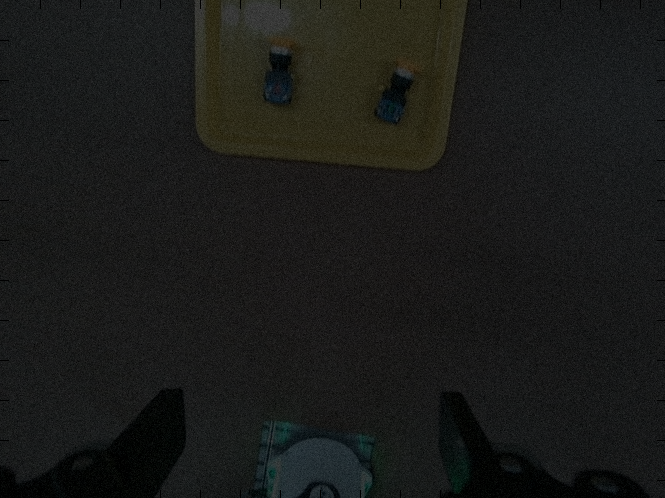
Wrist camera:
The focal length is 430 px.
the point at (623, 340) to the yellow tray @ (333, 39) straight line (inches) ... 25.2
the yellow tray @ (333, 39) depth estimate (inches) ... 22.2
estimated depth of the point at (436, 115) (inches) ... 22.6
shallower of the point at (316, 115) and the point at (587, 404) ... point at (316, 115)
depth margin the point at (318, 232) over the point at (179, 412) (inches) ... 19.5
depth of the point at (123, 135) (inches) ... 24.1
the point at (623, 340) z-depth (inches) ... 26.7
